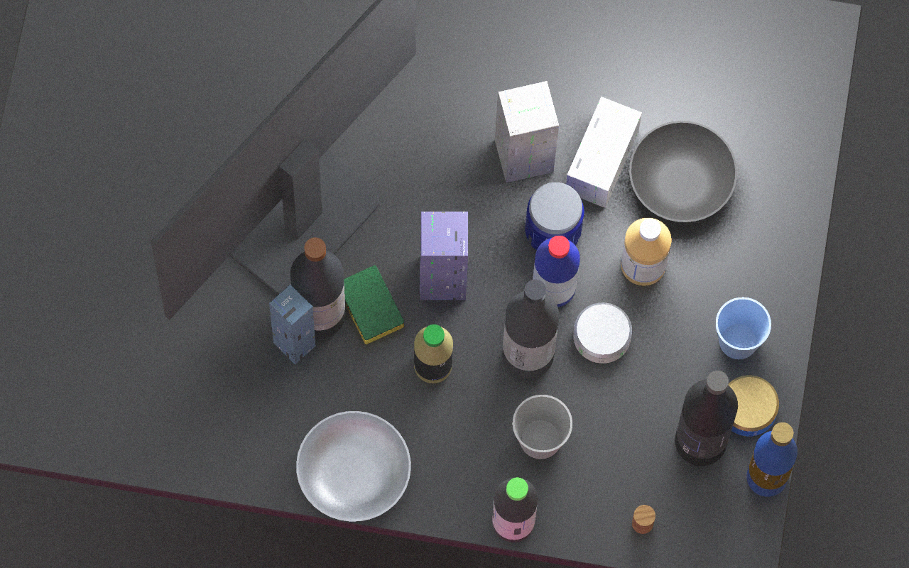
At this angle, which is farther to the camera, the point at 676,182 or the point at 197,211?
the point at 676,182

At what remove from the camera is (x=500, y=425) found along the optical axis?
17.770 ft

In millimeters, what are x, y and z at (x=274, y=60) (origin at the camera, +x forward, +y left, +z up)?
(5591, 271, 336)

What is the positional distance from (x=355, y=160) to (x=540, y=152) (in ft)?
0.953

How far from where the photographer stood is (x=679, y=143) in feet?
18.183

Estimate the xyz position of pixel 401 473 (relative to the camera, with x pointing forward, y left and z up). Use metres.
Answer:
(5.370, 0.076, -0.273)

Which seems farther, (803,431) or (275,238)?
(803,431)

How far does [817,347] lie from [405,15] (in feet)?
4.692

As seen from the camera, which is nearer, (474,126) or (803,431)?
(474,126)

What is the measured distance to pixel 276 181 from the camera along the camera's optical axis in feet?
17.348

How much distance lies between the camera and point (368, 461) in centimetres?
539.3

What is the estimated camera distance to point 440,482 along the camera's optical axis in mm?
5388

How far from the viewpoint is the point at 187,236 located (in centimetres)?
510.2

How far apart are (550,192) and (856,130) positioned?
1261mm

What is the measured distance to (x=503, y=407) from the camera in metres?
5.425

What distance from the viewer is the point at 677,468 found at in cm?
540.0

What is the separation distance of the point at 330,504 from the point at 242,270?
1.261 feet
